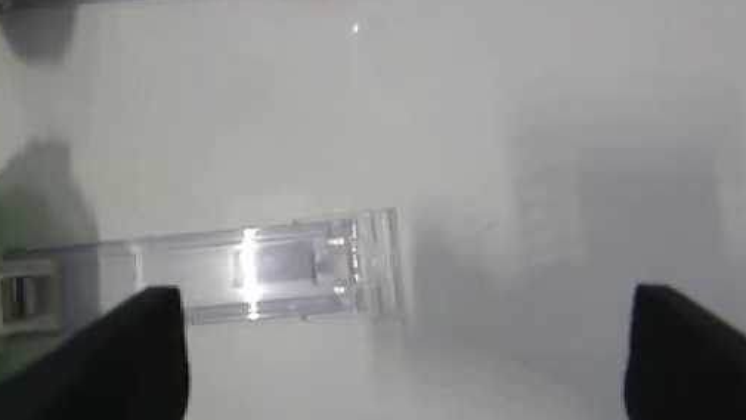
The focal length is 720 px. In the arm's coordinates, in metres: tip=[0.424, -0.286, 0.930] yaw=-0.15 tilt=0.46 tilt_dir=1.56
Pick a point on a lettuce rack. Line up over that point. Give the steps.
Lettuce rack: pixel (279, 268)
Going straight down, the gripper lands at: (431, 282)
Gap right in the picture ≈ -0.057 m
Gap up in the picture ≈ 0.005 m
Picture right, in the arm's axes = (cos(yaw), sin(yaw)) = (cos(-0.15), sin(-0.15)) = (0.989, -0.149)
Picture up, in the arm's axes = (-sin(yaw), cos(yaw)) = (0.149, 0.989)
Move = gap right · picture right + gap up · picture up = -0.057 · (0.989, -0.149) + 0.005 · (0.149, 0.989) = (-0.056, 0.013) m
Target = tip + move = (0.424, -0.286) + (-0.056, 0.013) = (0.368, -0.273) m
Length of the move = √((-0.056)² + 0.013²) = 0.057 m
Lined up before moving (within 0.02 m)? 0.057 ≥ 0.02, so no
